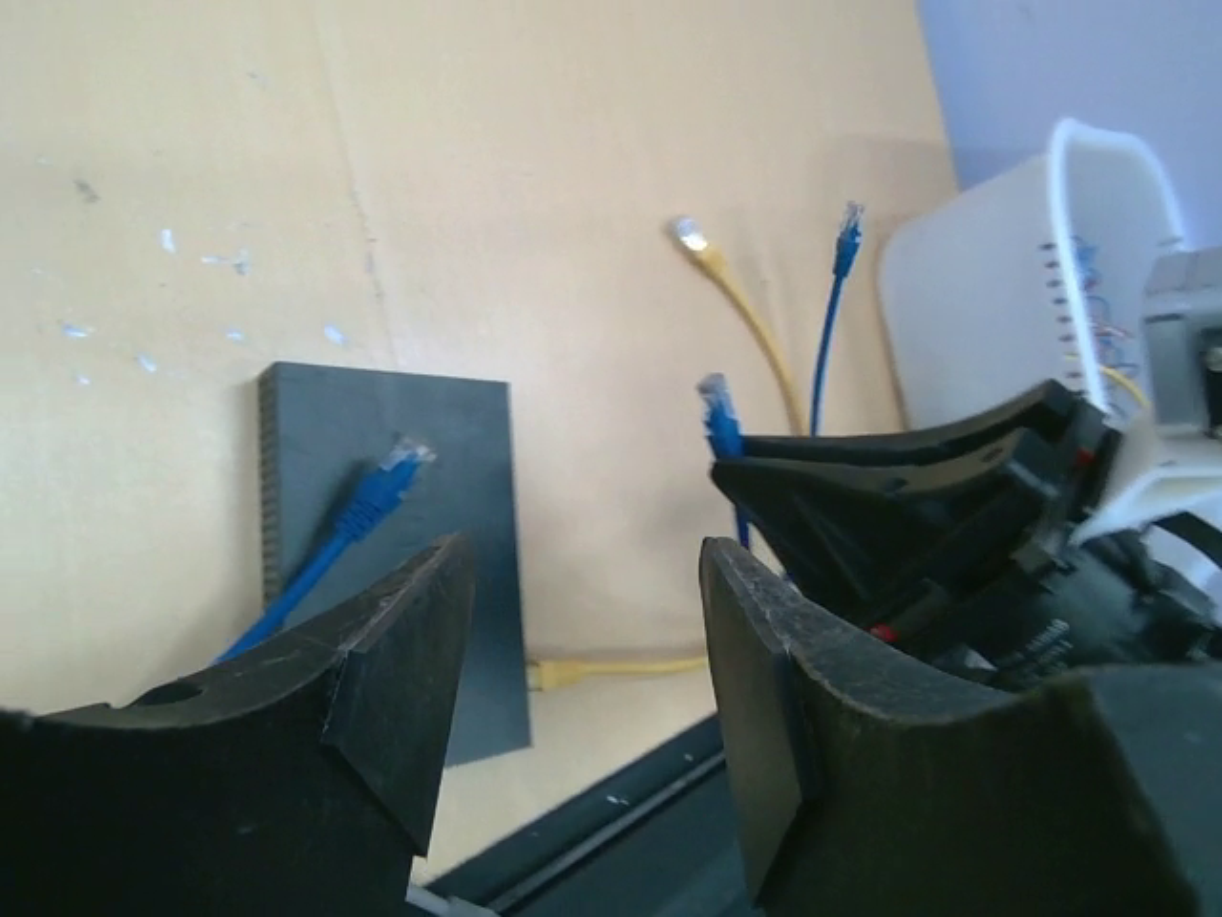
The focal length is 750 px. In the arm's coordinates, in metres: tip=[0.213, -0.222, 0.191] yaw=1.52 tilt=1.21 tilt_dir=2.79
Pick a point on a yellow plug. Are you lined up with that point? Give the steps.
Yellow plug: pixel (707, 256)
Where the gripper would land if it went straight down: (312, 593)
Offset right in the picture ≈ 0.214 m
Offset up in the picture ≈ 0.209 m
Picture right, in the arm's axes = (cos(yaw), sin(yaw)) = (cos(1.52), sin(1.52)) = (0.051, 0.999)
Picture up, in the arm's axes = (-sin(yaw), cos(yaw)) = (-0.999, 0.051)
Move = offset right · picture right + offset up · picture up = 0.214 · (0.051, 0.999) + 0.209 · (-0.999, 0.051) = (-0.198, 0.224) m
Target = tip + move = (0.213, -0.222) + (-0.198, 0.224) = (0.015, 0.002) m
Length of the move = √((-0.198)² + 0.224²) = 0.299 m
Lined up (within 0.02 m)? 0.299 ≥ 0.02, so no
